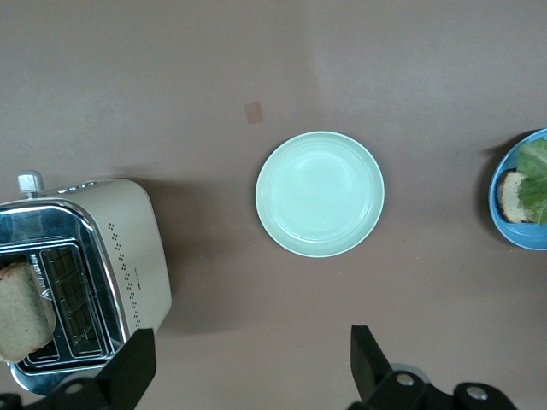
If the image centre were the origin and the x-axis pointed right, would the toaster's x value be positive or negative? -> negative
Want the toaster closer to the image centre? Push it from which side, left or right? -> left
